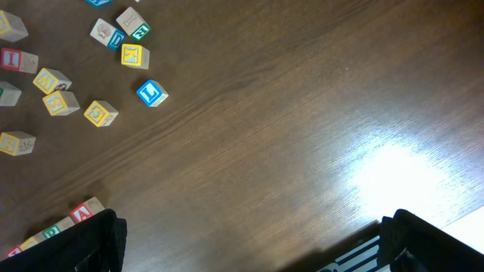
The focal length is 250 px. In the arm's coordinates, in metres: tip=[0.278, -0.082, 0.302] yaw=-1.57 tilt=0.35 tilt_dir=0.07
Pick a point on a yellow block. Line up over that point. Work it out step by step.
Yellow block: pixel (46, 80)
Going straight down, the gripper lands at: (245, 140)
Offset right in the picture ≈ -0.314 m
Offset up in the picture ≈ 0.094 m
Picture right, in the arm's axes = (cos(yaw), sin(yaw)) = (cos(-1.57), sin(-1.57)) = (0.001, -1.000)
Picture up, in the arm's axes = (-sin(yaw), cos(yaw)) = (1.000, 0.001)
Move = offset right × picture right + offset up × picture up = -0.314 × (0.001, -1.000) + 0.094 × (1.000, 0.001) = (0.094, 0.314) m
Target = tip + move = (0.278, -0.082) + (0.094, 0.314) = (0.372, 0.232) m
Distance to move = √(0.094² + 0.314²) = 0.328 m
Lined up already (within 0.02 m)? 0.328 ≥ 0.02, so no
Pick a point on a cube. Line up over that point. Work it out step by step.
Cube: pixel (134, 26)
Going straight down, the gripper lands at: (245, 140)
Offset right in the picture ≈ -0.170 m
Offset up in the picture ≈ 0.175 m
Picture right, in the arm's axes = (cos(yaw), sin(yaw)) = (cos(-1.57), sin(-1.57)) = (0.001, -1.000)
Picture up, in the arm's axes = (-sin(yaw), cos(yaw)) = (1.000, 0.001)
Move = offset right × picture right + offset up × picture up = -0.170 × (0.001, -1.000) + 0.175 × (1.000, 0.001) = (0.175, 0.170) m
Target = tip + move = (0.278, -0.082) + (0.175, 0.170) = (0.453, 0.088) m
Distance to move = √(0.175² + 0.170²) = 0.244 m
Lined up already (within 0.02 m)? 0.244 ≥ 0.02, so no
